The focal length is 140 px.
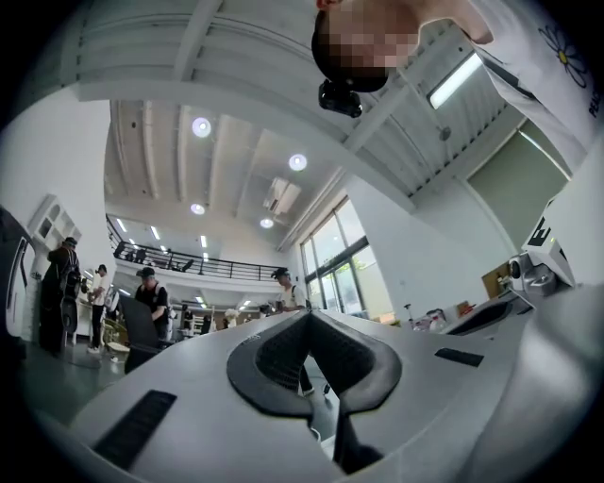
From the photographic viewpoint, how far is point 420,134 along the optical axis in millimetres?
1389

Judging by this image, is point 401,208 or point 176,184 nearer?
point 401,208

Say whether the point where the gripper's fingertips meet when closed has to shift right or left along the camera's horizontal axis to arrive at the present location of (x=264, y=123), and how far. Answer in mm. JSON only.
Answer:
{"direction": "left", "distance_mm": 377}

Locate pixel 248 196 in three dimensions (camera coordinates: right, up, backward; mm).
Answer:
(-2405, 1848, -5701)

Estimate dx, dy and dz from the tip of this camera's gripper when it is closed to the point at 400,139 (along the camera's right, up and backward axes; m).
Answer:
(1.286, 1.429, -1.378)

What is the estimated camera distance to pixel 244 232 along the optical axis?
6602mm

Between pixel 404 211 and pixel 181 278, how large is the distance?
7.30 m

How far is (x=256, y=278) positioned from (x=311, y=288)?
2.49 m

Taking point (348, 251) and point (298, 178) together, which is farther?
point (298, 178)

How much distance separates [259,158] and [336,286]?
195.15 inches

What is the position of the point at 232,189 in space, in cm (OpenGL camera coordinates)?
(-303.1, 213.0, -540.8)

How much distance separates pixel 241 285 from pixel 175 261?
3.00 meters

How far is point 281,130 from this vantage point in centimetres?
114.9

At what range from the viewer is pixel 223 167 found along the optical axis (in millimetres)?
4563

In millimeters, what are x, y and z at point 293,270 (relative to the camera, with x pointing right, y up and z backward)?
(-497, -1330, -6175)

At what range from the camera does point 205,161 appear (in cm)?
437.9

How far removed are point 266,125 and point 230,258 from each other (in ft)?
19.07

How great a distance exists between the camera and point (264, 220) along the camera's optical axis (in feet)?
19.51

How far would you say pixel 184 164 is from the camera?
4170 mm

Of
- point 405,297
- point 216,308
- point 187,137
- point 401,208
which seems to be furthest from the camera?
point 216,308

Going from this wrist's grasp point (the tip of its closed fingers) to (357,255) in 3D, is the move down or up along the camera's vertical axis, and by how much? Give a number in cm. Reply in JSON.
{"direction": "down", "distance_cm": 37.3}

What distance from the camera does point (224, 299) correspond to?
239.98 inches

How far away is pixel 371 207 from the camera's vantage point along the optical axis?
3.39m

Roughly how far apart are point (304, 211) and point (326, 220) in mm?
907

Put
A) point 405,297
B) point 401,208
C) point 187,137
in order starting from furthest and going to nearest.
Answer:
1. point 187,137
2. point 401,208
3. point 405,297

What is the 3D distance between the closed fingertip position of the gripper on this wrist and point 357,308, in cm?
405.7
